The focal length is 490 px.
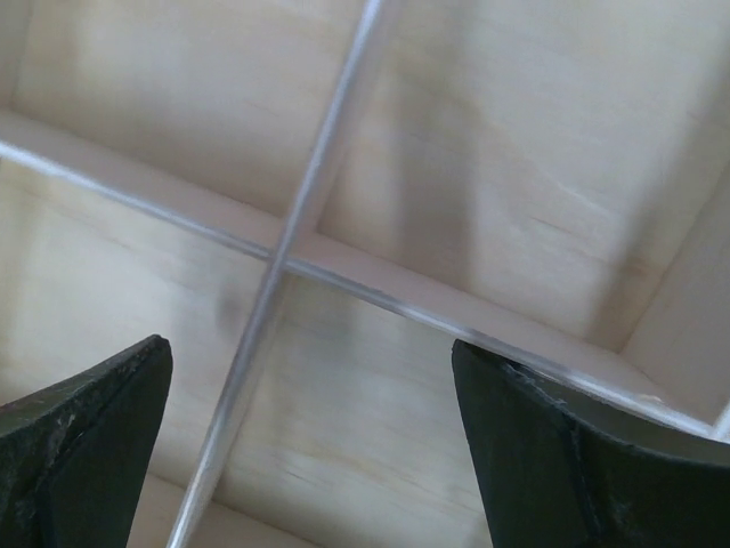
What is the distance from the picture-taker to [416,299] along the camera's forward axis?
0.423 feet

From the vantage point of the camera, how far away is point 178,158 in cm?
15.9

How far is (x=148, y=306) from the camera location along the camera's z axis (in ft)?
0.56

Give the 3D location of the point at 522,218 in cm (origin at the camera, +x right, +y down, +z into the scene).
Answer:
(4.9, -1.7, 16.0)

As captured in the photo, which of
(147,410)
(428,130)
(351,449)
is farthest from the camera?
(351,449)

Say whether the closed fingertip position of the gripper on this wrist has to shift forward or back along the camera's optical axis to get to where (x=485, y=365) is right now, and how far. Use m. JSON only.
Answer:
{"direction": "back", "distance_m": 0.023}

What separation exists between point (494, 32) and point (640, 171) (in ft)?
0.20

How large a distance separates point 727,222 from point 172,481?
0.660 ft

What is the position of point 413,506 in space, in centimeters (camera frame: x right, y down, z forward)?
(1.7, 8.5, 18.2)

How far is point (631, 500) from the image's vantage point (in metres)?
0.07

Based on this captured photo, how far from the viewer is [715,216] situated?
149mm

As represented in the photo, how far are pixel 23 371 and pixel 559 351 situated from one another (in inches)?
7.36

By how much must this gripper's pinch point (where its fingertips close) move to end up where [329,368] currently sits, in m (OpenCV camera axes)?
(0.003, 0.011, 0.024)

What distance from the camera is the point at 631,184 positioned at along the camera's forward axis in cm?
15.6

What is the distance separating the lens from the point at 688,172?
0.15 metres

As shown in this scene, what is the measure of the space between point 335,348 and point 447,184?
6.6 centimetres

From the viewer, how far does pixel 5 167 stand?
0.529ft

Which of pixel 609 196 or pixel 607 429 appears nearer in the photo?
pixel 607 429

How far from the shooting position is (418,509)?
18.2 centimetres

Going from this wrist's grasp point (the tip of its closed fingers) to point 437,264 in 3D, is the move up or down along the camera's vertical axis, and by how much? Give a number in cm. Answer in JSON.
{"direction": "up", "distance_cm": 2.5}

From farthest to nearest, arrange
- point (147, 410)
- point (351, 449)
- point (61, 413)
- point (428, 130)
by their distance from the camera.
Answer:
1. point (351, 449)
2. point (428, 130)
3. point (147, 410)
4. point (61, 413)

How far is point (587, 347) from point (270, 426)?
110mm

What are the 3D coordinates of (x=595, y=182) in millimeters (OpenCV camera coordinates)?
(70, -28, 157)

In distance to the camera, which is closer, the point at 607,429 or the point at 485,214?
the point at 607,429

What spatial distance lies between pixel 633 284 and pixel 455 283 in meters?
0.06

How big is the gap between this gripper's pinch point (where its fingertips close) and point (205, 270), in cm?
4.9

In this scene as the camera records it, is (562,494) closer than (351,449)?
Yes
